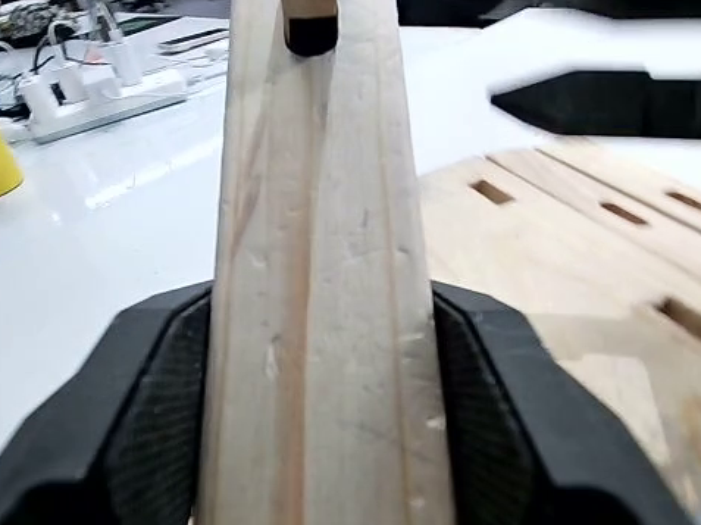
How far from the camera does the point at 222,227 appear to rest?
8.8 cm

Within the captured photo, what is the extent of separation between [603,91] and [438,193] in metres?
0.15

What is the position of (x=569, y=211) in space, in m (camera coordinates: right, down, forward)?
(0.127, -0.030, 0.271)

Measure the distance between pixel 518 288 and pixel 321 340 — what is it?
0.17m

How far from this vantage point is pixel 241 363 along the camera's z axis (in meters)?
0.08

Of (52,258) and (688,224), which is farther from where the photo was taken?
(52,258)

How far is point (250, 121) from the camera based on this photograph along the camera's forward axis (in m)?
0.10

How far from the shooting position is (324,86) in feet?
0.33

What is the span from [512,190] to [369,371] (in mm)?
247

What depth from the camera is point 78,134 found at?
1.967 feet

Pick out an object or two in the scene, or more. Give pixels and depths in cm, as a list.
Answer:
- board (315, 247): 8.6 cm

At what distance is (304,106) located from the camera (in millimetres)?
98

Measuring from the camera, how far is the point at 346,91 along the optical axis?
0.327 feet

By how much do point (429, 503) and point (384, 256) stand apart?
0.138ft

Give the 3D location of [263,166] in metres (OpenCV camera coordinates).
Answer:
(-0.018, -0.020, 0.092)

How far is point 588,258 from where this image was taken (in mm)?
237

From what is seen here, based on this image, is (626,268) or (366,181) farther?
(626,268)

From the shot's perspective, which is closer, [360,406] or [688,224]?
[360,406]
